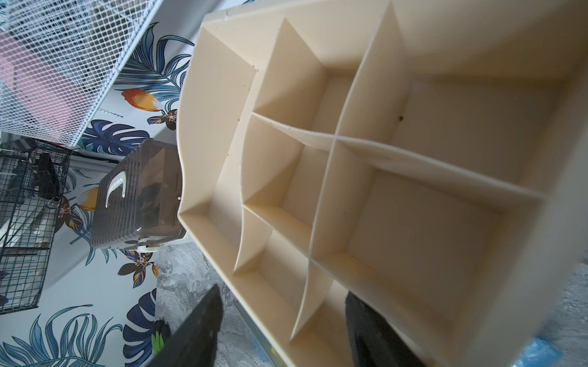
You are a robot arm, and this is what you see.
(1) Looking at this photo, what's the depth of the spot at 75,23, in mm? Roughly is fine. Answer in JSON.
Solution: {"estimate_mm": 192}
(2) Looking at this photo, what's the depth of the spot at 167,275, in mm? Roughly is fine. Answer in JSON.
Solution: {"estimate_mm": 695}
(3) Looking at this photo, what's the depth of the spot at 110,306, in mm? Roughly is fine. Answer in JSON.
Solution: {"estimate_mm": 667}
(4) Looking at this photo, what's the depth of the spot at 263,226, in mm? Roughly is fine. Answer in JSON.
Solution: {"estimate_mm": 151}
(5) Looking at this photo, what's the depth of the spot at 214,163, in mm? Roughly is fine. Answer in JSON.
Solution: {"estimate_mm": 196}
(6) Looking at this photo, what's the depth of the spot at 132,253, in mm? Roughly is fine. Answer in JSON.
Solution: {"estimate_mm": 744}
